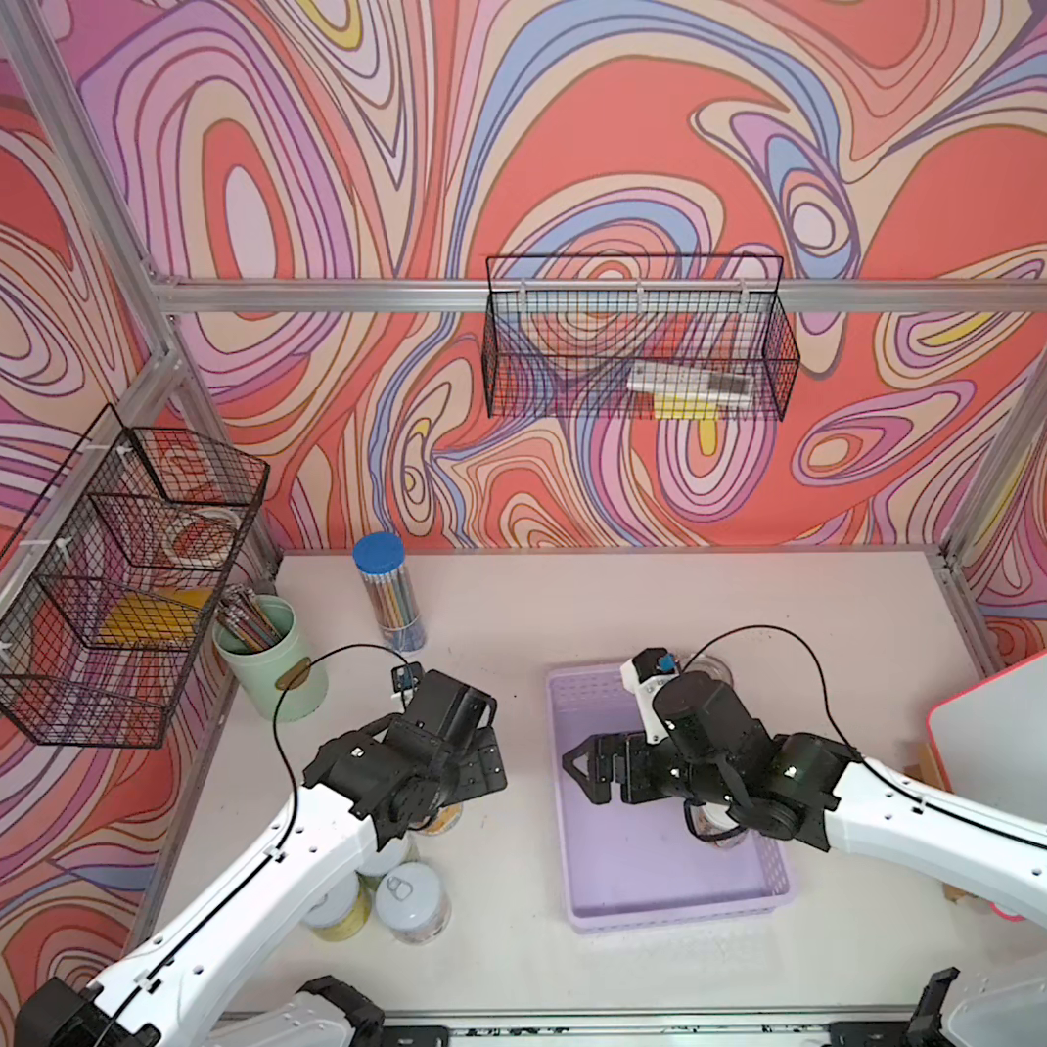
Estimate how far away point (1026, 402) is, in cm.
103.5
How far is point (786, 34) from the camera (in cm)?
74.1
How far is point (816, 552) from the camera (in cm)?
126.0
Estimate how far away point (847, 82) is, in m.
0.771
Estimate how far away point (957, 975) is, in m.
0.670
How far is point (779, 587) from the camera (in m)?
1.219
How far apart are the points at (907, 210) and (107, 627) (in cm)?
101.4
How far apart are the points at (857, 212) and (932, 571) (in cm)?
60.0
